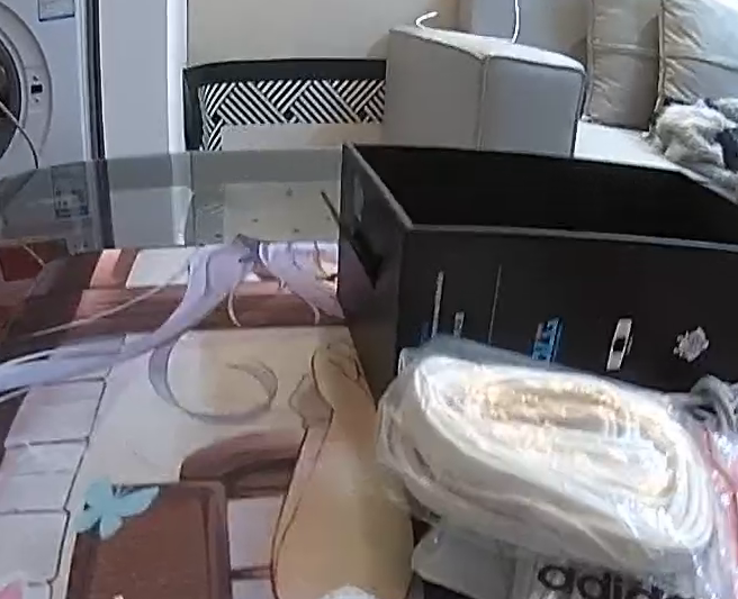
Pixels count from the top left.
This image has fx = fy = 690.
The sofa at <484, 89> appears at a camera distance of 1092 millimeters.
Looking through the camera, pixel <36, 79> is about 1123 millimeters away.
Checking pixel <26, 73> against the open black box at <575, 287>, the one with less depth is the open black box at <575, 287>.
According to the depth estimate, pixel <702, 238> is 311 millimeters from the camera.
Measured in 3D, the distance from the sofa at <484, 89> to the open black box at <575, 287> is 954 millimeters.
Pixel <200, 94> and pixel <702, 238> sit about 1582 millimeters from each other.
